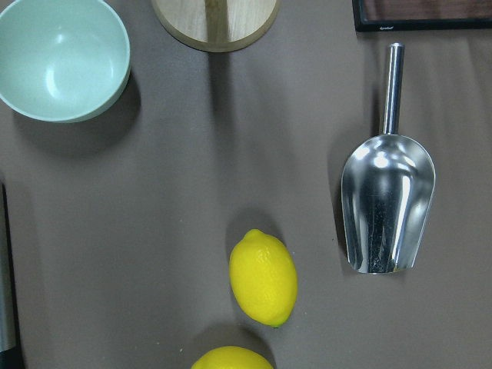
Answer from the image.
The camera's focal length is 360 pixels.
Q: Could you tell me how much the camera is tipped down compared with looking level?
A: 82 deg
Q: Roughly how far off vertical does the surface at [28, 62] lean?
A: 41 deg
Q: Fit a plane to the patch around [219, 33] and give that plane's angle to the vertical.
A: 86 deg
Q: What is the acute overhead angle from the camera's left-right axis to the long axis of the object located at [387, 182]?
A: 88 deg
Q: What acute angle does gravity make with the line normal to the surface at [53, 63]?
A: 20 deg
